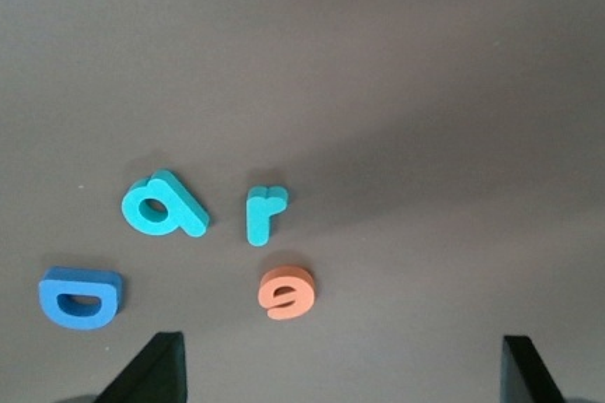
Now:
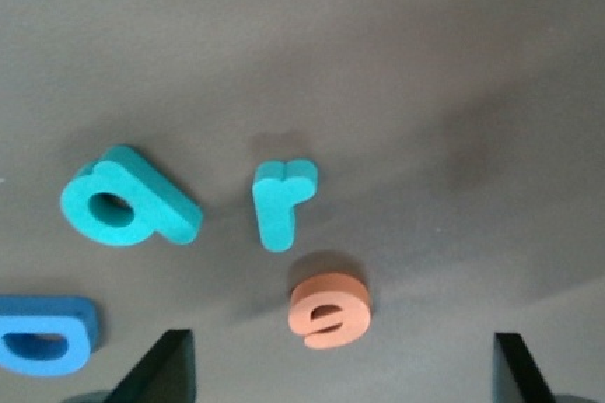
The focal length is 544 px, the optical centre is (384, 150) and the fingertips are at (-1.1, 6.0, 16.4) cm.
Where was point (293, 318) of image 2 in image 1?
[261, 294]
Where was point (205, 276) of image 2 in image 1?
[205, 259]
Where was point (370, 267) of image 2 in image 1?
[317, 262]
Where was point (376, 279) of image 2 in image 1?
[320, 271]
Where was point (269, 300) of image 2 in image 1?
[246, 279]
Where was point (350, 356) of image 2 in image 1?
[298, 326]
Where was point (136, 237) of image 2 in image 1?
[165, 229]
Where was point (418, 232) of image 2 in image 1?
[351, 240]
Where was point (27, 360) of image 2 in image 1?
[69, 315]
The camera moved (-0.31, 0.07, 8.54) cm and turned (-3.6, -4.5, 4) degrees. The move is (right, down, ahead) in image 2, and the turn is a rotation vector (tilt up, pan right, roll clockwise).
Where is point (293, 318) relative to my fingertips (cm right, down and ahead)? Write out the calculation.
In image 1: (261, 294)
Lens distortion: small
Corrected for the turn = (261, 294) rotated by (3.6, 4.5, -4) degrees = (315, 263)
Shift in y = 263 − 318 = -55 px
Pixels from centre = 263 − 150 = 113 px
Depth = (focal length × move down − pixels from centre × move ahead) / shift = (544 × 0.07 − 113 × 8.54) / (-55) = (38.08 − 965.02) / (-55) = -926.94 / (-55) = 16.9 cm
Right of the camera = (x − centre x) × depth / focal length = (293 − 384) × 16.9 / 544 = -2.8 cm
Down from the camera = (y − centre y) × depth / focal length = (318 − 150) × 16.9 / 544 = 5.2 cm
From the fingertips = (right, down, depth) − fingertips = (-2.8, 5.2, 16.9) − (-1.1, 6.0, 16.4) = (-1.7, -0.8, 0.5) cm
Between the fingers? maybe
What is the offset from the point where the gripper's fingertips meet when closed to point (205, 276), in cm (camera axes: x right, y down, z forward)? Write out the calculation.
In image 1: (205, 259)
Lens distortion: small
Corrected for the turn = (205, 259) rotated by (3.6, 4.5, -4) degrees = (259, 232)
Shift in x = 259 − 205 = 54 px
Pixels from centre = 259 − 384 = -125 px
Depth = (focal length × move right − pixels from centre × move ahead) / shift = (544 × (-0.31) − (-125) × 8.54) / 54 = (-168.64 − (-1067.5)) / 54 = 898.86 / 54 = 16.6 cm
Right of the camera = (x − centre x) × depth / focal length = (205 − 384) × 16.6 / 544 = -5.5 cm
Down from the camera = (y − centre y) × depth / focal length = (276 − 150) × 16.6 / 544 = 3.8 cm
From the fingertips = (right, down, depth) − fingertips = (-5.5, 3.8, 16.6) − (-1.1, 6.0, 16.4) = (-4.4, -2.2, 0.2) cm
Between the fingers? no
